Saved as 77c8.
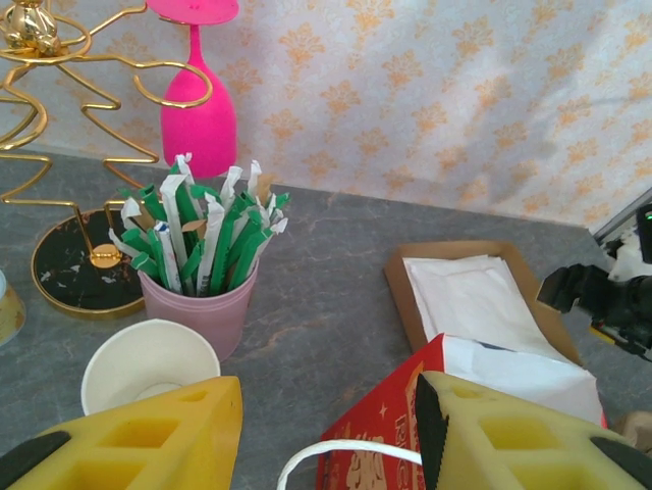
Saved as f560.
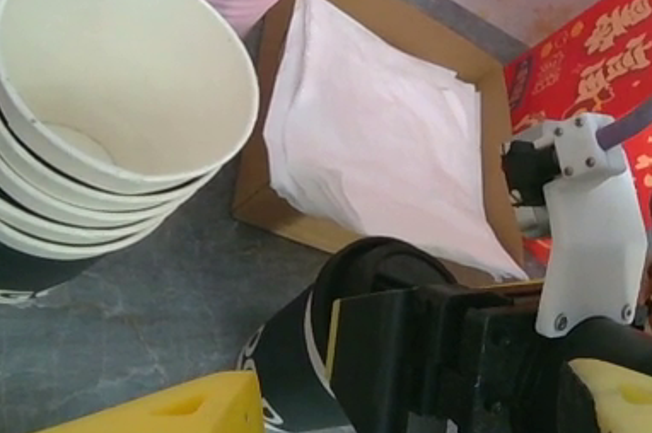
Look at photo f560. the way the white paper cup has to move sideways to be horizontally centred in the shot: right.
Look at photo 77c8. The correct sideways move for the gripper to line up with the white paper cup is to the left.
